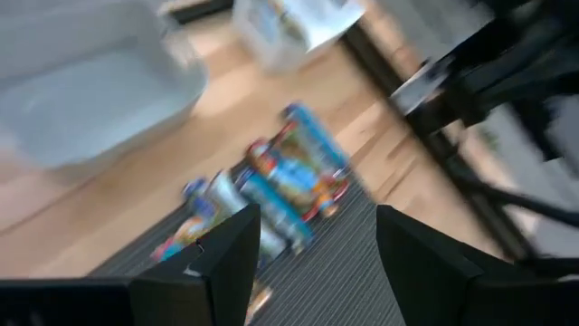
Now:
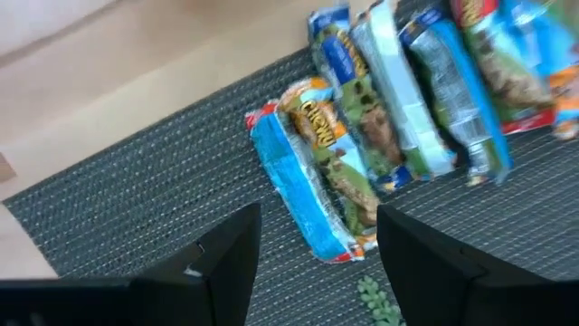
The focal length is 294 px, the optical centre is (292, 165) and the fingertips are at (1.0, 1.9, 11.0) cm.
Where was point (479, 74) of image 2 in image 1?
[279, 196]
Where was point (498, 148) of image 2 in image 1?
[301, 229]
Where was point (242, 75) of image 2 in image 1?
[148, 226]
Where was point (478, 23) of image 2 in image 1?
[270, 172]
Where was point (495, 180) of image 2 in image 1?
[307, 247]
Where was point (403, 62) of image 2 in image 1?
[239, 200]
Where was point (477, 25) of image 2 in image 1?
[269, 174]
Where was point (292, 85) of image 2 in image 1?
[180, 226]
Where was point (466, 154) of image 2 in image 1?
[287, 238]
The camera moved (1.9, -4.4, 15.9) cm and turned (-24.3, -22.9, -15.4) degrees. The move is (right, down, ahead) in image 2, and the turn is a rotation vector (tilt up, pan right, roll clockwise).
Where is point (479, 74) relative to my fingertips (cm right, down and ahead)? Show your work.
Match in image 1: (279, 196)
Lens distortion: small
With the camera's turn undone = (279, 196) rotated by (24.3, 22.9, 15.4) degrees = (414, 78)
Parallax in x = 414 - 479 = -65 px
Pixels from centre = 414 - 292 = 122 px
Depth = (focal length · move right - pixels from centre · move ahead) / parallax = (294 · 1.9 - 122 · 15.9) / (-65) = (558.6 - 1939.8) / (-65) = -1381.2 / (-65) = 21.2 cm
Right of the camera ≈ 13.7 cm
Down from the camera ≈ -6.6 cm
From the fingertips = (right, down, depth) - fingertips = (13.7, -6.6, 21.2) - (1.0, 1.9, 11.0) = (12.7, -8.5, 10.2) cm
Between the fingers? no
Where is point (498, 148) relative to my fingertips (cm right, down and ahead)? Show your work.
Match in image 1: (301, 229)
Lens distortion: small
With the camera's turn undone = (301, 229) rotated by (24.3, 22.9, 15.4) degrees = (425, 120)
Parallax in x = 425 - 498 = -73 px
Pixels from centre = 425 - 292 = 133 px
Depth = (focal length · move right - pixels from centre · move ahead) / parallax = (294 · 1.9 - 133 · 15.9) / (-73) = (558.6 - 2114.7) / (-73) = -1556.1 / (-73) = 21.3 cm
Right of the camera ≈ 15.2 cm
Down from the camera ≈ -1.2 cm
From the fingertips = (right, down, depth) - fingertips = (15.2, -1.2, 21.3) - (1.0, 1.9, 11.0) = (14.2, -3.1, 10.3) cm
Between the fingers? no
